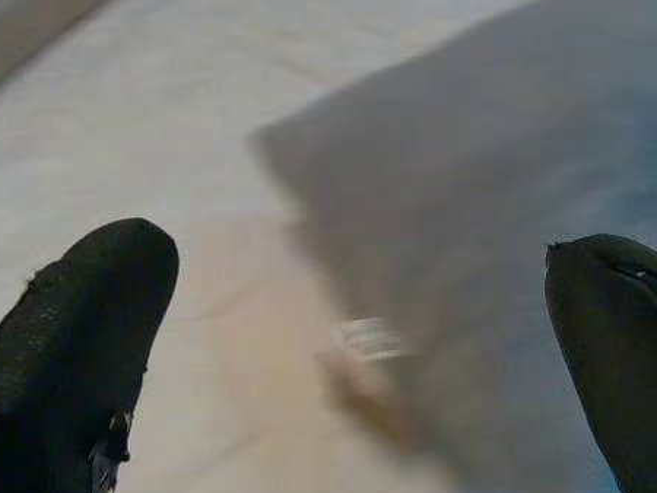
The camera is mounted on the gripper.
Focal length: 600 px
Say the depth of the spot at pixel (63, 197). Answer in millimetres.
514

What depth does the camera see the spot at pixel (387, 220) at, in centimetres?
24.7

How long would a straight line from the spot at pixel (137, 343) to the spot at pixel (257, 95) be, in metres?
0.552

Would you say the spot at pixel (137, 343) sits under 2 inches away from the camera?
no

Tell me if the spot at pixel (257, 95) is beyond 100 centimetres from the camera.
no

